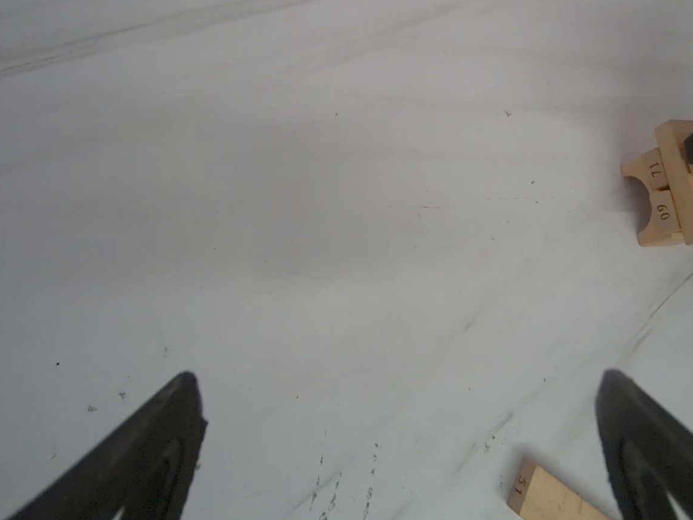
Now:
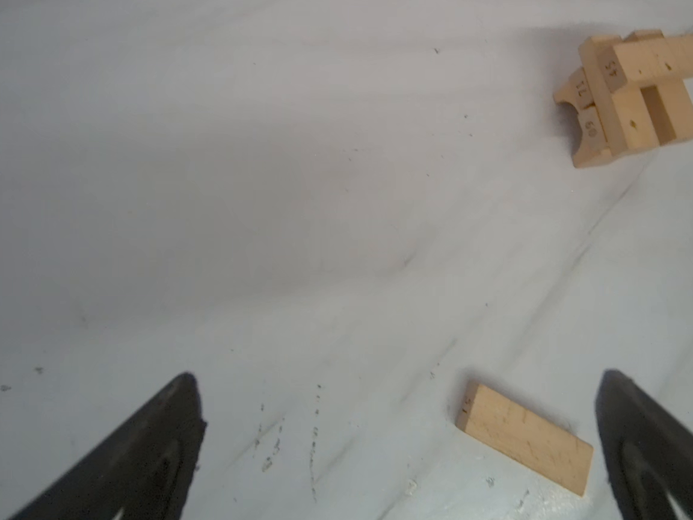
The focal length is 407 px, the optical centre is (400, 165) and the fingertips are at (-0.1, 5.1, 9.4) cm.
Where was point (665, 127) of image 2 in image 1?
out of view
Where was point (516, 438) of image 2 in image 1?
out of view
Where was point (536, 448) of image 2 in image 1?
out of view
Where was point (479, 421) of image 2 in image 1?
[534, 505]
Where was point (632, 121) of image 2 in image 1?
out of view
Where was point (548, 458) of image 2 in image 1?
out of view
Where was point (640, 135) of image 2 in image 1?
out of view
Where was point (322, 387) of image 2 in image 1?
[379, 446]
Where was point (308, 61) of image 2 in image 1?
[386, 115]
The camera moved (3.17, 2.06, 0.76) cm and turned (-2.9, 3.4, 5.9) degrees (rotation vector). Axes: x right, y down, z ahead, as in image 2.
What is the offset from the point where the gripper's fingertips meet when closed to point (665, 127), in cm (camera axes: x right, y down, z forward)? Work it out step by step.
Same point in image 1: out of view, so can't triangulate
Depth ≈ 26.3 cm
Right of the camera ≈ 17.2 cm
Down from the camera ≈ -2.3 cm
Offset = (right, down, depth) - fingertips = (17.2, -2.3, 26.3) - (-0.1, 5.1, 9.4) = (17.3, -7.4, 16.9) cm
Is that point where the fingertips would close? no
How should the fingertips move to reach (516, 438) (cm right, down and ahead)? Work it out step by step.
Same point in image 1: out of view, so can't triangulate
Depth ≈ 22.2 cm
Right of the camera ≈ 6.3 cm
Down from the camera ≈ 14.0 cm
Offset = (right, down, depth) - fingertips = (6.3, 14.0, 22.2) - (-0.1, 5.1, 9.4) = (6.4, 8.9, 12.8) cm
Is that point where the fingertips would close? no
